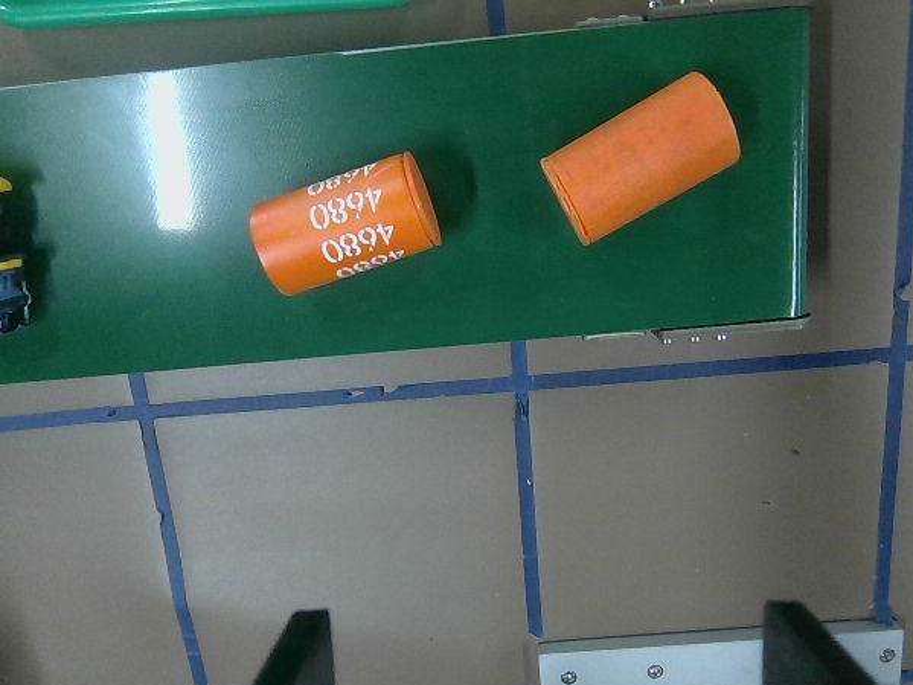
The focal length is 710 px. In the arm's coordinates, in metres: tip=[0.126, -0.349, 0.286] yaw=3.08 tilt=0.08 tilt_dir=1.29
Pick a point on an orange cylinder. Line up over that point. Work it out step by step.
Orange cylinder: at (675, 138)
Where the gripper would land: (518, 369)
Offset right in the picture ≈ 0.071 m
Offset up in the picture ≈ 0.127 m
Picture right, in the arm's axes = (cos(yaw), sin(yaw)) = (cos(3.08), sin(3.08)) = (-0.998, 0.062)
Picture up, in the arm's axes = (-sin(yaw), cos(yaw)) = (-0.062, -0.998)
Move = offset right × picture right + offset up × picture up = 0.071 × (-0.998, 0.062) + 0.127 × (-0.062, -0.998) = (-0.079, -0.122) m
Target = tip + move = (0.126, -0.349) + (-0.079, -0.122) = (0.047, -0.471) m
Distance to move = √((-0.079)² + (-0.122)²) = 0.145 m
Lined up already (within 0.02 m)? 0.145 ≥ 0.02, so no
